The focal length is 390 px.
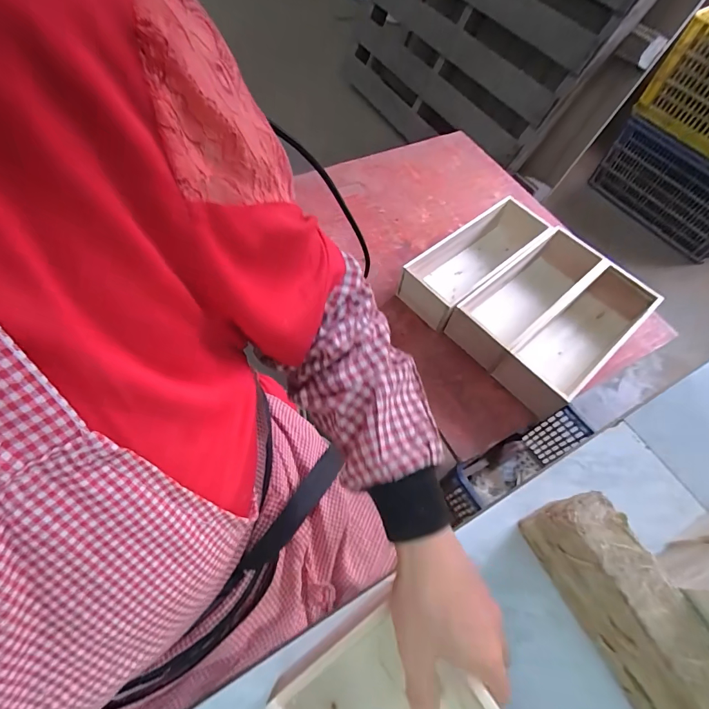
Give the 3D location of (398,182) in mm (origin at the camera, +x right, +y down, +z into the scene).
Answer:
(115, -456, 1042)

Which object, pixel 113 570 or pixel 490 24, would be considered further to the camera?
pixel 490 24

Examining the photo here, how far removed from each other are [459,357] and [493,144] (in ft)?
3.529

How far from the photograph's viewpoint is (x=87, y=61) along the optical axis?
0.116m

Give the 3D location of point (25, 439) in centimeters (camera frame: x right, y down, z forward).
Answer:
(-11.0, 2.9, 13.2)

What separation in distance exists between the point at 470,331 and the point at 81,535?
68.7 centimetres

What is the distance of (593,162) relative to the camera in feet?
5.408

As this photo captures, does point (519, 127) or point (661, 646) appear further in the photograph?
point (519, 127)

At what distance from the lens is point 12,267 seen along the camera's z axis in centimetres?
12.0

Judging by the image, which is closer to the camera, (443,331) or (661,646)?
(661,646)

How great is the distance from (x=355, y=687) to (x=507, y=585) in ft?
0.545

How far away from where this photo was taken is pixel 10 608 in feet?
0.465

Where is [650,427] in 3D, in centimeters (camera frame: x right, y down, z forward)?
(35.9, 8.8, 47.7)

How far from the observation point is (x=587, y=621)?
0.350m

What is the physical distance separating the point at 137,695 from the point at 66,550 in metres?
0.266

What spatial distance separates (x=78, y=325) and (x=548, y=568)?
1.418ft

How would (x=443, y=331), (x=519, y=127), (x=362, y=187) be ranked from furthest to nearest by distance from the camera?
(x=519, y=127) → (x=362, y=187) → (x=443, y=331)

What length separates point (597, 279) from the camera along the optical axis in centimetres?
82.9

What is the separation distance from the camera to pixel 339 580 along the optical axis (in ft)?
1.354

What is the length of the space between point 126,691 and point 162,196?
38.2cm

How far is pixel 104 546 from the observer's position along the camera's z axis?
15.9 cm

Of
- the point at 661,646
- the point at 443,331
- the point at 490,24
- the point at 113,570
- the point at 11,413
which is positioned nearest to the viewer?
the point at 11,413

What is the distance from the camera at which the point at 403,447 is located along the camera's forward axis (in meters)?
0.284
